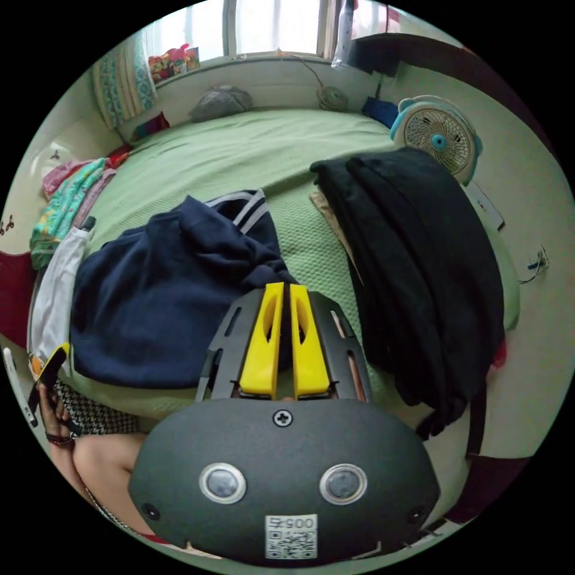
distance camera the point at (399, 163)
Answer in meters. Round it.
I'd say 0.16 m.
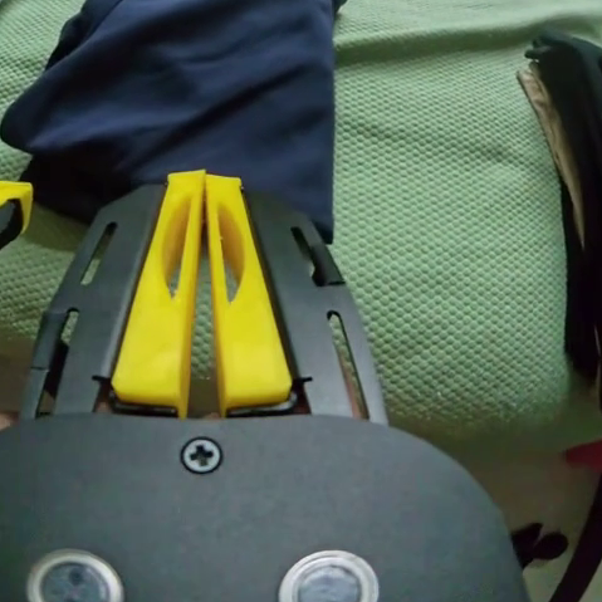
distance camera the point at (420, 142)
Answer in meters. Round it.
I'd say 0.27 m.
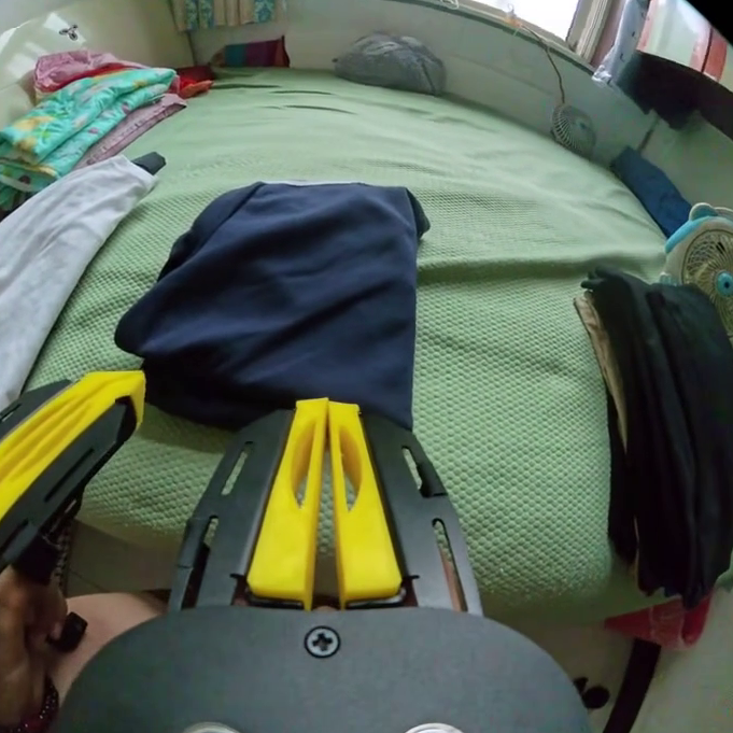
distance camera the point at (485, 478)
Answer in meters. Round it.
I'd say 0.22 m.
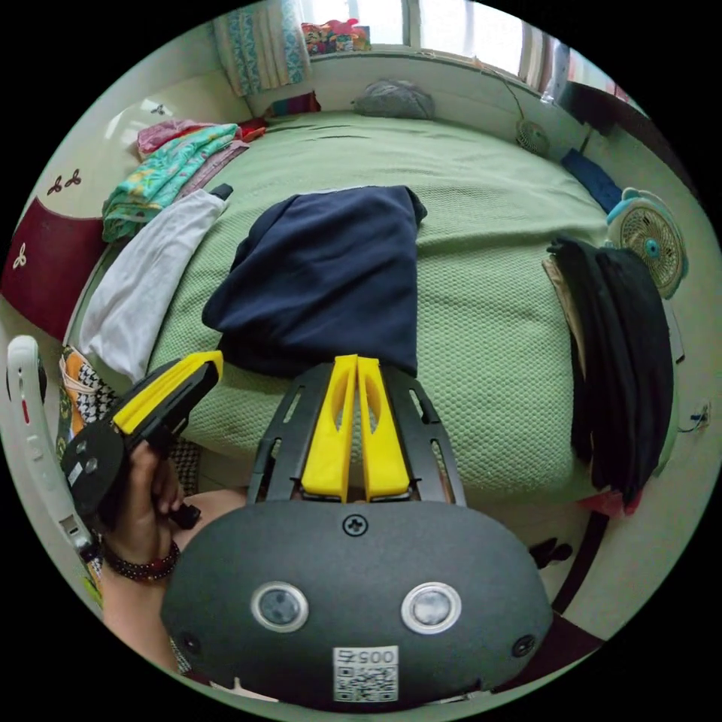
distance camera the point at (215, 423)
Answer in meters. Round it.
I'd say 0.22 m.
